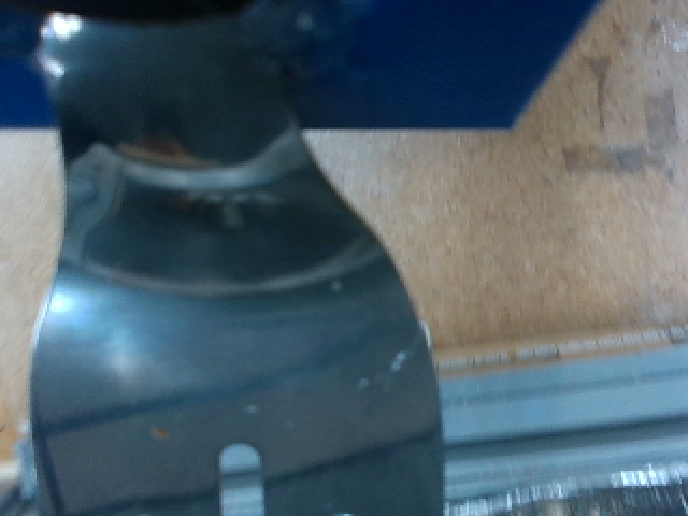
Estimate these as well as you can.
[request] Along the viewing direction, how far away is the wooden table @ (538, 216)?
[reply] The camera is 28.0 centimeters from the wooden table @ (538, 216).
[request] Along the viewing direction, how far away is point (510, 471)?
[reply] The camera is 22.1 centimeters from point (510, 471).
[request] Along the viewing direction, how far away is point (562, 431)?
[reply] The camera is 22.3 centimeters from point (562, 431).
[request] Along the viewing direction, how far away is point (439, 256)?
[reply] The camera is 29.1 centimeters from point (439, 256).
[request] Along the viewing direction, how far away is point (398, 170)?
[reply] The camera is 28.2 centimeters from point (398, 170).
[request] Along the viewing direction, how far away is point (478, 437)?
[reply] The camera is 22.7 centimeters from point (478, 437).
